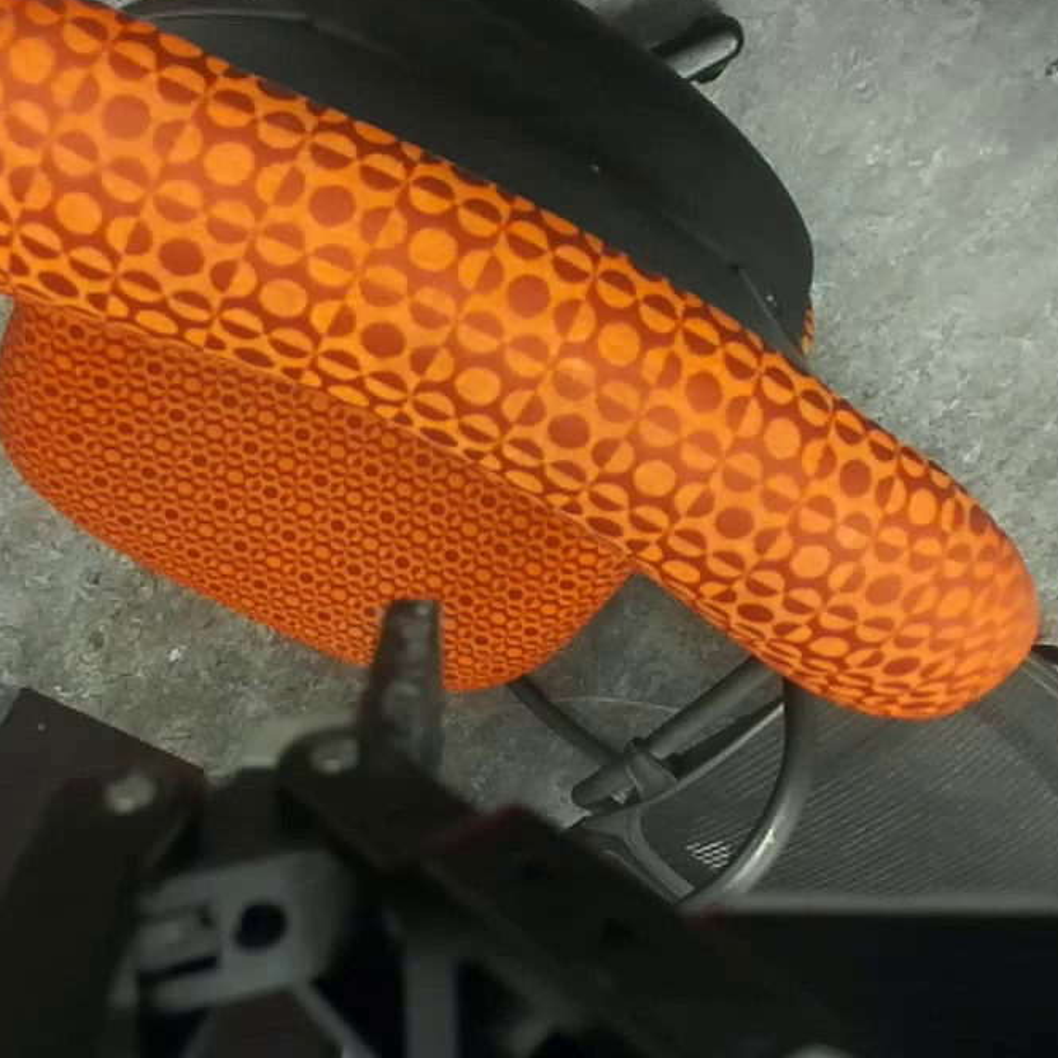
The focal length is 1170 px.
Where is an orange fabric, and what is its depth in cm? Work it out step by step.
Position in the image: (108, 177)
Endpoints: (378, 415), (489, 185)
Apparent size = sqrt((489 - 378)^2 + (415 - 185)^2) = 255 px
Real size ≈ 7.6 cm
Distance from the camera = focal length * real size / apparent size = 1170 * 7.6 / 255 = 34.9 cm
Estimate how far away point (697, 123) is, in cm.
69.8
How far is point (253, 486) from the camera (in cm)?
84.8
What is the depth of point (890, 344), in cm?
131.9
